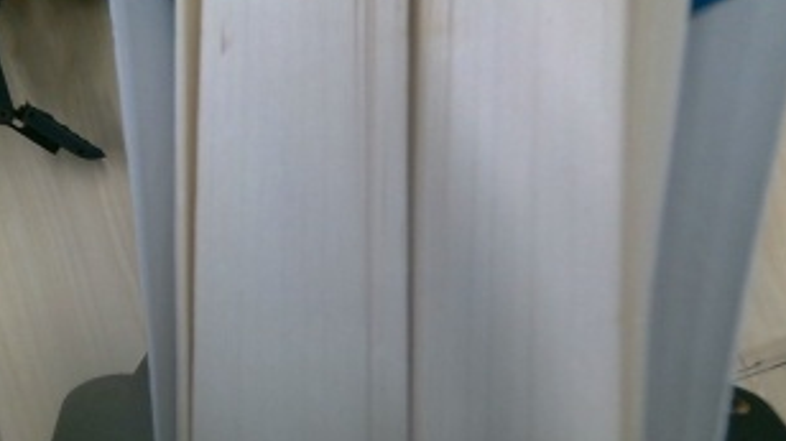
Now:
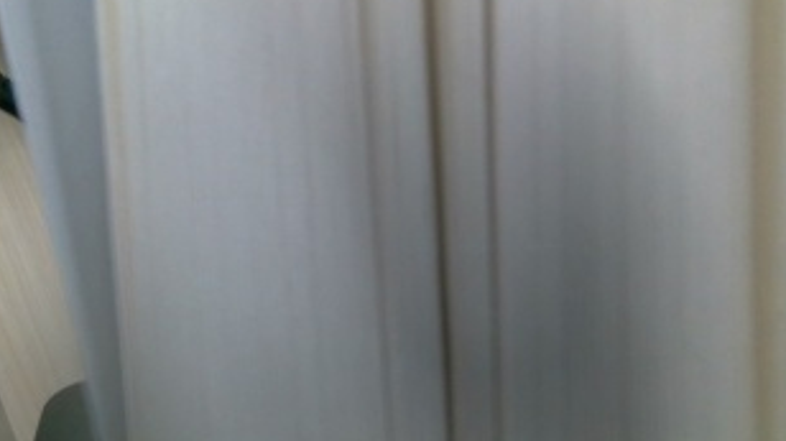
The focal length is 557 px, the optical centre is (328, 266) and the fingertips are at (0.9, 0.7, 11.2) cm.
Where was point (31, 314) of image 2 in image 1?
[33, 331]
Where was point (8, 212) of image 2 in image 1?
[22, 234]
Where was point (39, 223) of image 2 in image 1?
[49, 244]
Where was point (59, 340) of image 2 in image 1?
[57, 359]
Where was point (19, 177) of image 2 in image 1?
[34, 200]
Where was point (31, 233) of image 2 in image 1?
[41, 254]
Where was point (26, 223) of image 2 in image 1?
[38, 244]
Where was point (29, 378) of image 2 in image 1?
[25, 393]
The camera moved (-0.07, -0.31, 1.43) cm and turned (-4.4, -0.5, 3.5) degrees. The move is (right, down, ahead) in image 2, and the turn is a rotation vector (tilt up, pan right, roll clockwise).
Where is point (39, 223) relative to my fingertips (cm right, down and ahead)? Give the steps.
Match in image 1: (49, 244)
Lens distortion: small
Corrected for the turn = (49, 244) rotated by (4.4, 0.5, -3.5) degrees = (52, 218)
Shift in x = 52 - 39 = 13 px
Pixels from centre = 52 - 328 = -276 px
Depth = (focal length * move right - pixels from centre * move ahead) / shift = (557 * (-0.07) - (-276) * 1.43) / 13 = (-38.99 - (-394.68)) / 13 = 355.69 / 13 = 27.4 cm
Right of the camera = (x - centre x) * depth / focal length = (39 - 328) * 27.4 / 557 = -14.2 cm
Down from the camera = (y - centre y) * depth / focal length = (223 - 266) * 27.4 / 557 = -2.1 cm
From the fingertips = (right, down, depth) - fingertips = (-14.2, -2.1, 27.4) - (0.9, 0.7, 11.2) = (-15.1, -2.8, 16.2) cm
Between the fingers? no
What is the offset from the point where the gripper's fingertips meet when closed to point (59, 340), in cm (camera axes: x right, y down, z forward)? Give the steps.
Match in image 1: (57, 359)
Lens distortion: small
Corrected for the turn = (57, 359) rotated by (4.4, 0.5, -3.5) degrees = (71, 331)
Shift in x = 71 - 59 = 12 px
Pixels from centre = 71 - 328 = -257 px
Depth = (focal length * move right - pixels from centre * move ahead) / shift = (557 * (-0.07) - (-257) * 1.43) / 12 = (-38.99 - (-367.51)) / 12 = 328.52 / 12 = 27.4 cm
Right of the camera = (x - centre x) * depth / focal length = (59 - 328) * 27.4 / 557 = -13.2 cm
Down from the camera = (y - centre y) * depth / focal length = (340 - 266) * 27.4 / 557 = 3.6 cm
From the fingertips = (right, down, depth) - fingertips = (-13.2, 3.6, 27.4) - (0.9, 0.7, 11.2) = (-14.1, 2.9, 16.2) cm
Between the fingers? no
